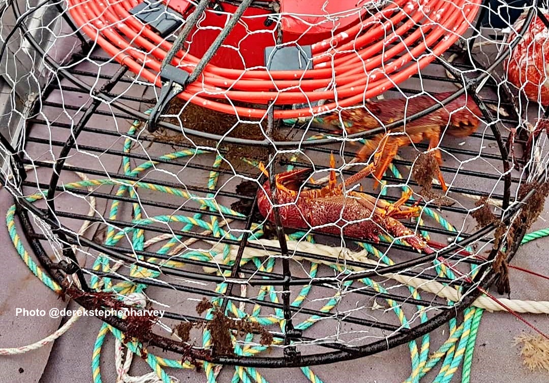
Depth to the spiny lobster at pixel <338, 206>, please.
approximately 1.42 metres
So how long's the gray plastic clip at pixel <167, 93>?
approximately 0.10 metres
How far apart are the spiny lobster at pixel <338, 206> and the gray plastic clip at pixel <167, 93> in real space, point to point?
approximately 0.47 metres
